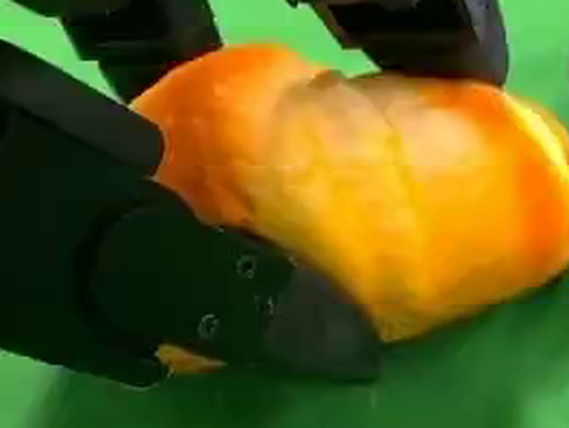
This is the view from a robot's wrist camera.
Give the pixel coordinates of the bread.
[365, 194]
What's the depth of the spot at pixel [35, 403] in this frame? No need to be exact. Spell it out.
one hundred seventy-one millimetres
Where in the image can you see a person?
person not found
